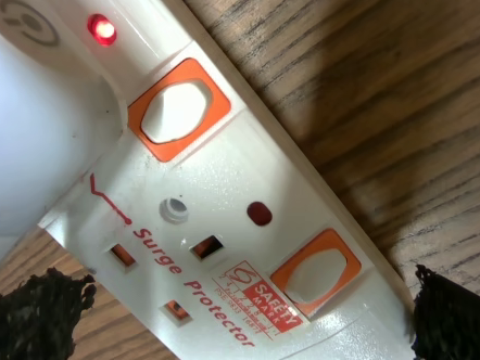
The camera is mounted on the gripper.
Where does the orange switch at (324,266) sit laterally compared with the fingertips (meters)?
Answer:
right 0.019
